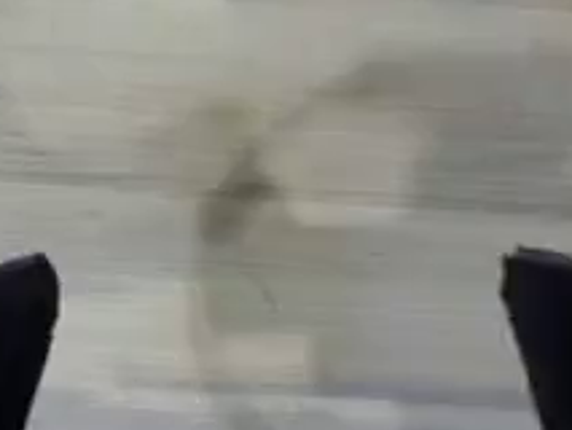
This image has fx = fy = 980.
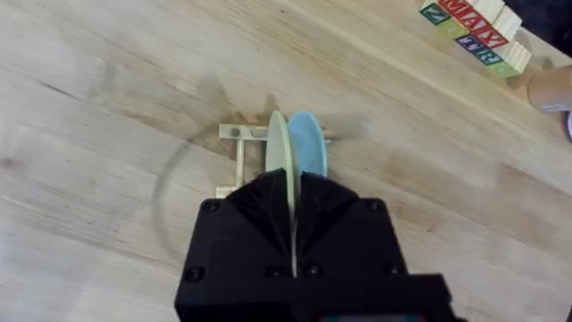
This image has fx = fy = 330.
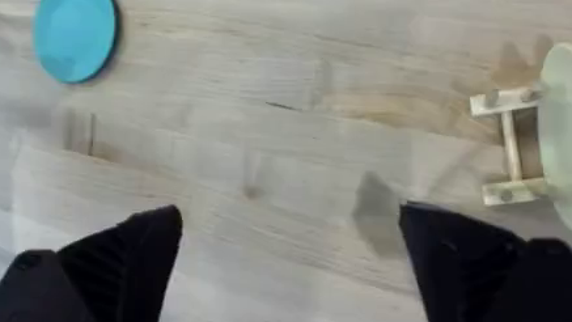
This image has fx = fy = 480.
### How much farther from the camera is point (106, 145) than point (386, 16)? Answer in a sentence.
The depth gap between point (386, 16) and the farther point (106, 145) is 111mm.

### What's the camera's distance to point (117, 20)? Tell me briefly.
In this image, the depth of point (117, 20) is roughly 507mm.

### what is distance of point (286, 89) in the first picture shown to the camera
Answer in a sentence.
The range from the camera to point (286, 89) in the first picture shown is 437mm.

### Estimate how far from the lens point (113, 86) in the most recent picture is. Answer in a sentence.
The scene depth at point (113, 86) in the most recent picture is 510mm.

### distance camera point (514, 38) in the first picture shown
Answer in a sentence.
Along the camera's viewing axis, point (514, 38) in the first picture shown is 436mm out.

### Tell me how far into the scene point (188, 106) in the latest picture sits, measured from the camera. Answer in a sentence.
The range from the camera to point (188, 106) in the latest picture is 475mm.

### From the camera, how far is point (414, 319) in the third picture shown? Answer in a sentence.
Looking through the camera, point (414, 319) in the third picture shown is about 390mm away.

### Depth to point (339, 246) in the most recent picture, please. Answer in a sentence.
Point (339, 246) in the most recent picture has a depth from the camera of 415mm.

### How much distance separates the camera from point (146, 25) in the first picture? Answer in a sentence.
Along the camera's viewing axis, point (146, 25) in the first picture is 435mm out.

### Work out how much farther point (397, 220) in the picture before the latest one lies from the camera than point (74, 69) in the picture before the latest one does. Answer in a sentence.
Depth-wise, point (397, 220) in the picture before the latest one exceeds point (74, 69) in the picture before the latest one by 90mm.

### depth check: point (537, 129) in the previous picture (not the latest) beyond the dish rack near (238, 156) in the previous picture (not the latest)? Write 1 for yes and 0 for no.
1

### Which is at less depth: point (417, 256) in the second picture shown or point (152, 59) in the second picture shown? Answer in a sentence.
Of point (417, 256) in the second picture shown and point (152, 59) in the second picture shown, the shallower in depth is point (152, 59) in the second picture shown.

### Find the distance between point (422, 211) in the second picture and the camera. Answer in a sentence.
The distance from the camera to point (422, 211) in the second picture is 423mm.

